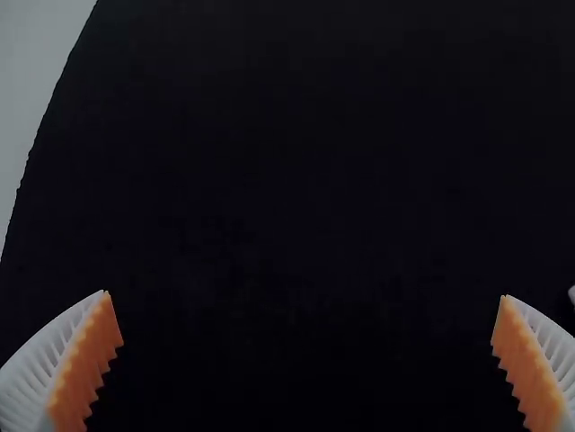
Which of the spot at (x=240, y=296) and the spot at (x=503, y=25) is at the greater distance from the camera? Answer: the spot at (x=503, y=25)
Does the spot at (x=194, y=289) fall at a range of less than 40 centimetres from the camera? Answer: yes
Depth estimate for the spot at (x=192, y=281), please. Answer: 24.0 centimetres
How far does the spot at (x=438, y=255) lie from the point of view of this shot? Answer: 25.4 centimetres
